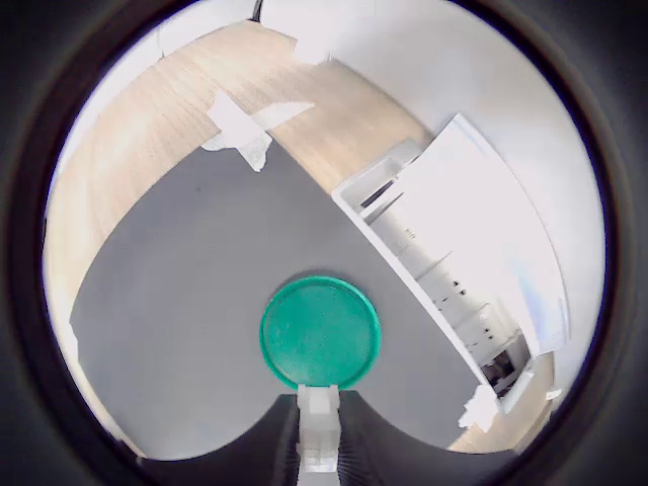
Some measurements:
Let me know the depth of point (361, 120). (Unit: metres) I'd estimate 0.253 metres.
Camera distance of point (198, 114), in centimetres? It's 23.0 centimetres away.
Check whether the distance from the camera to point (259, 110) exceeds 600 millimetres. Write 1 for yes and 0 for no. 0
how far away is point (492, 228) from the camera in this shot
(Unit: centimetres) Estimated at 23.2 centimetres.
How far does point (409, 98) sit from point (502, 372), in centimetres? They're about 40.8 centimetres apart.
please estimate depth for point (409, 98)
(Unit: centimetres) 23.1 centimetres from the camera.
